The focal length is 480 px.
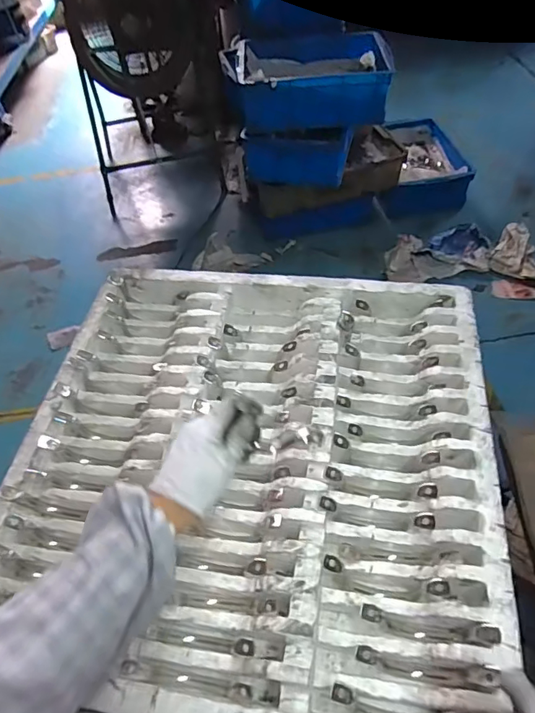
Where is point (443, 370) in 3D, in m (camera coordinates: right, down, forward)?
(0.220, 0.017, 0.607)

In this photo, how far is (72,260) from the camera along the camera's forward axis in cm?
197.6

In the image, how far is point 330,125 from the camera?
1.604 meters

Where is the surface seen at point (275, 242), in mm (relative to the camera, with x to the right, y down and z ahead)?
(33, -442, 1885)

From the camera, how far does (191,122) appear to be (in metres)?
2.510

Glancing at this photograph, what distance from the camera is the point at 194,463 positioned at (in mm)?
435

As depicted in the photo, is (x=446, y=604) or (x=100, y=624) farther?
(x=446, y=604)

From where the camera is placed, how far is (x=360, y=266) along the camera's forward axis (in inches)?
71.18

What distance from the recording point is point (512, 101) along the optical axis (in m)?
2.325

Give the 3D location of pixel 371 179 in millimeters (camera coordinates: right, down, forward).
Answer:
(378, -642, 1755)

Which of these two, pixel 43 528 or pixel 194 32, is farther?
pixel 194 32

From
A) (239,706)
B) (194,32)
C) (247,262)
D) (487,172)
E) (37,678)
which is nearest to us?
(37,678)

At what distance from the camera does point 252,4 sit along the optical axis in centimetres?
157.9

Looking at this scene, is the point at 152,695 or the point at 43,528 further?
the point at 43,528

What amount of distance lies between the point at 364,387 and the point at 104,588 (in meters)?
0.386

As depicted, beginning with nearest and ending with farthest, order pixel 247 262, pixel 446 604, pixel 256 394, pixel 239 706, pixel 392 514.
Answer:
pixel 239 706 < pixel 446 604 < pixel 392 514 < pixel 256 394 < pixel 247 262

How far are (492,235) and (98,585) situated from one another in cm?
180.3

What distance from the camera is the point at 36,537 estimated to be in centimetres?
55.3

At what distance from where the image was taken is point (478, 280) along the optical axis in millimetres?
1701

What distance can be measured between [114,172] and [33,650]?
2271mm

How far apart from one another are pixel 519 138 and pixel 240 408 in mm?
2330

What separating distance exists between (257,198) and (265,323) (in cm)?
124.6

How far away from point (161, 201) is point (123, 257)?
37.3 cm
